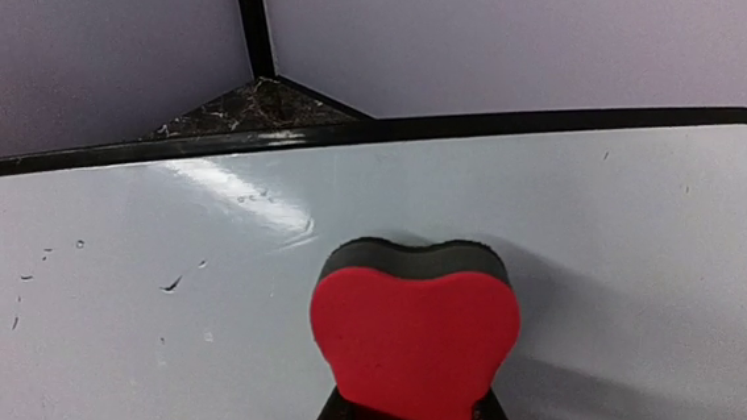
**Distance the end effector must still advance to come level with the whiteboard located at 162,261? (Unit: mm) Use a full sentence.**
In the gripper's forward direction, the gap from the tips to the whiteboard located at 162,261 measures 25 millimetres.

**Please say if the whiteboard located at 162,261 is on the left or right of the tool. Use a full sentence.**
In this image, the whiteboard located at 162,261 sits on the gripper's left.

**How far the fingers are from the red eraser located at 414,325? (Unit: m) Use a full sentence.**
The red eraser located at 414,325 sits 0.031 metres from the gripper's fingertips.

